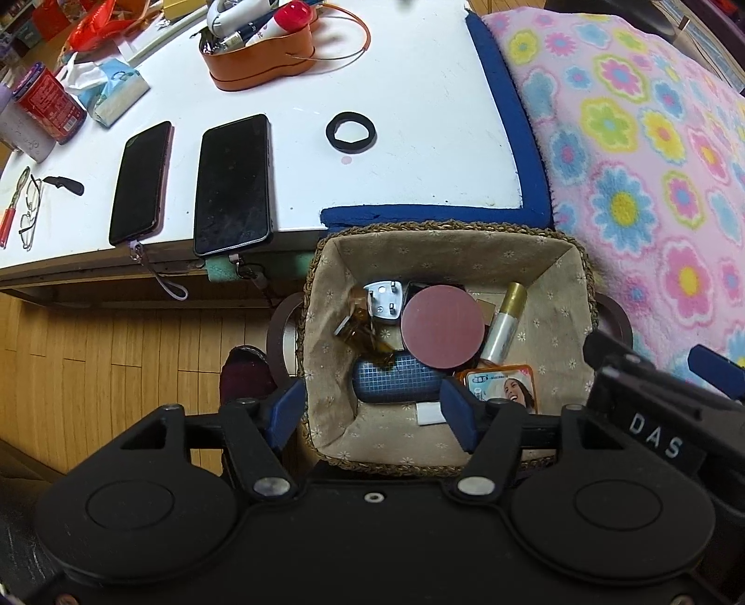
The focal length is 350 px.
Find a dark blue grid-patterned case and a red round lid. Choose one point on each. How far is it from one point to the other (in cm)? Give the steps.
Dark blue grid-patterned case: at (409, 381), depth ≈ 29.9 cm
Red round lid: at (441, 320), depth ≈ 29.5 cm
Offset across the image ≈ 6.0 cm
Depth offset = 29.9 - 29.5 = 0.4 cm
Distance = √(offset across the image² + depth offset²) = √(6.0² + 0.4²) = 6.0 cm
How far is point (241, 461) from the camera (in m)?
0.067
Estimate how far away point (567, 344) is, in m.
0.267
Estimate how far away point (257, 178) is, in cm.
29.6
